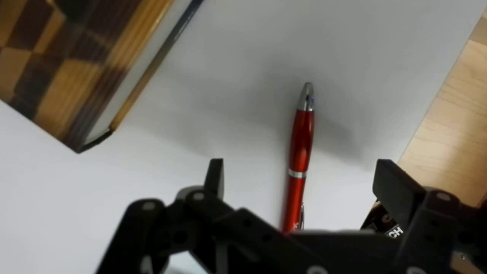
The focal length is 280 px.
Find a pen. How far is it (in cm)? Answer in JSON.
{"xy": [300, 152], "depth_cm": 16.9}
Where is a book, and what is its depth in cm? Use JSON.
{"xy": [76, 64], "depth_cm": 13.1}
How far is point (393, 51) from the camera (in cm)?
15.6
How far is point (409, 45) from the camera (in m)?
0.154
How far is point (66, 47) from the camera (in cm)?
12.9
